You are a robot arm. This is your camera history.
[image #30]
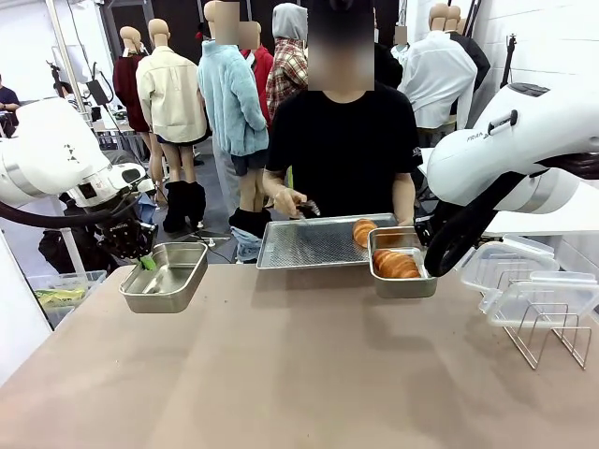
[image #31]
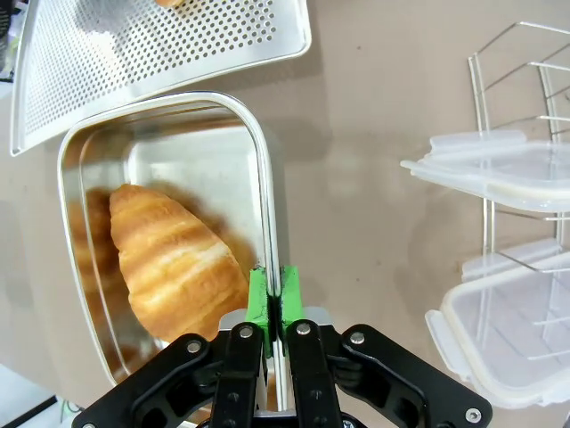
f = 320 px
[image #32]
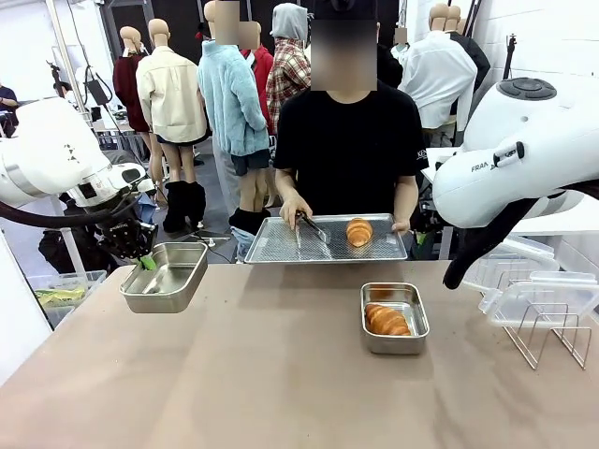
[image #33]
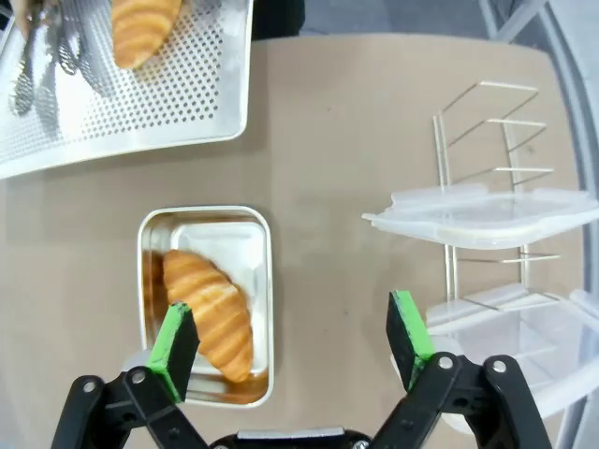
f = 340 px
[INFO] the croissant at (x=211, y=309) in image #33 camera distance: 30.3 centimetres
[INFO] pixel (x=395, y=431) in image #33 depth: 6.9 centimetres
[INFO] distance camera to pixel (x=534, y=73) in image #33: 32.1 centimetres
